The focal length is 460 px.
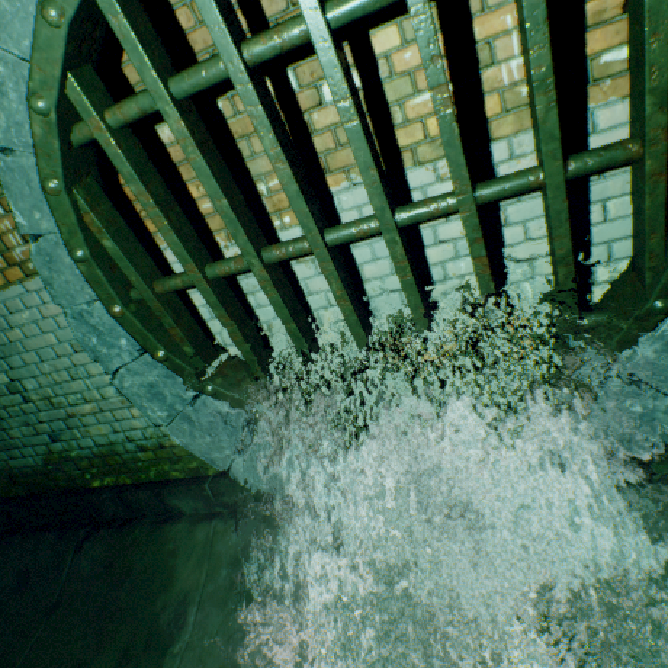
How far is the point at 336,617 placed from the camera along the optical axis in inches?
100

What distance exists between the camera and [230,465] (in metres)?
2.77

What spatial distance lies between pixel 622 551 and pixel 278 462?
1.76 metres

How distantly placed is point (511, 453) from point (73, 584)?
3.19 meters

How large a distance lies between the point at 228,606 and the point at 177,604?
381 mm

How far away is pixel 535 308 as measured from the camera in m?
2.22

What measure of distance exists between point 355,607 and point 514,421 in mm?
1314

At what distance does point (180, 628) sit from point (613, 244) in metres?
3.15

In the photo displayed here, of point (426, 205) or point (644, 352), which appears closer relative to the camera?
point (426, 205)

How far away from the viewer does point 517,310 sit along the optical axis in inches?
88.4

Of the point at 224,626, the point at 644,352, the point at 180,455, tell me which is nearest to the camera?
the point at 644,352

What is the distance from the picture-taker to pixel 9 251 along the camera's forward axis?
2.77m

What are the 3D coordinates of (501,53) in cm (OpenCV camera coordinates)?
(65, -108, 177)

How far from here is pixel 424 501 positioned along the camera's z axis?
8.33 ft

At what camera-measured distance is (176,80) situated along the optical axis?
1.60 metres

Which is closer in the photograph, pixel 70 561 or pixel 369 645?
pixel 369 645

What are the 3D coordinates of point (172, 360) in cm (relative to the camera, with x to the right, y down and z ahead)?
(-84, 14, 242)

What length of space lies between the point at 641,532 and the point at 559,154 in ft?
6.00

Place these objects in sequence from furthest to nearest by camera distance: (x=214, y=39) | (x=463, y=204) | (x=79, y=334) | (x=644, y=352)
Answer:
(x=79, y=334), (x=644, y=352), (x=463, y=204), (x=214, y=39)

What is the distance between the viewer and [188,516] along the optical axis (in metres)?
3.34

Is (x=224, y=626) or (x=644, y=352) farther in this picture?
(x=224, y=626)

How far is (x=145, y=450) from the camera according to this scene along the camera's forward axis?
3.34 m

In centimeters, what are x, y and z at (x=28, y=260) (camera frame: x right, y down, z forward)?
(-184, -44, 277)
